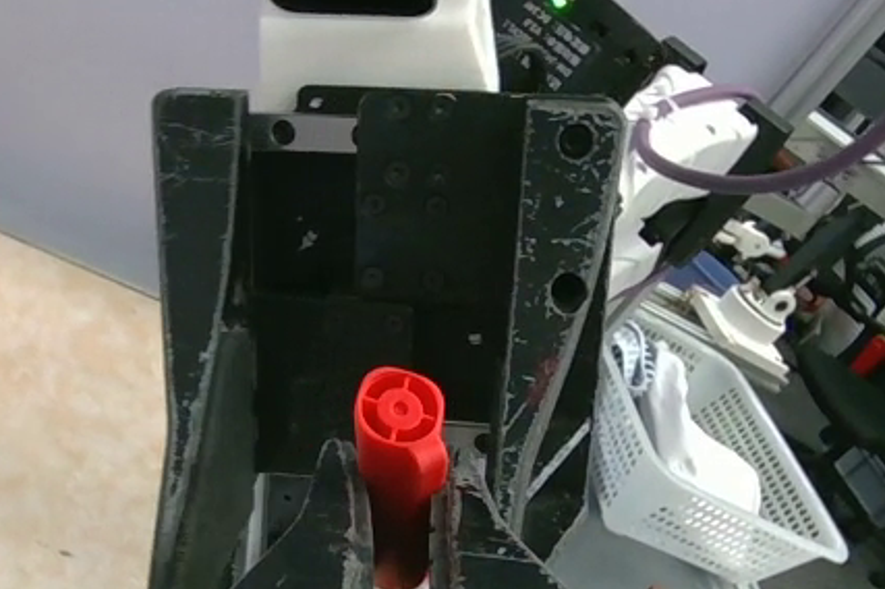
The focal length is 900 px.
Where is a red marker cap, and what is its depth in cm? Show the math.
Pixel: (401, 405)
Endpoints: (365, 481), (445, 474)
Span in pixels = sqrt((445 - 365)**2 + (481 - 474)**2) = 80 px
True span ~ 1.1 cm
Depth = focal length * true span / span in pixels = 900 * 1.1 / 80 = 12.4 cm
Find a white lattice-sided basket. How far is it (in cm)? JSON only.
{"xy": [743, 546], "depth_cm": 90.8}
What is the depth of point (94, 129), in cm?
74.7
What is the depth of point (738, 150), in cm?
49.3
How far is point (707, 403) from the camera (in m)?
1.099
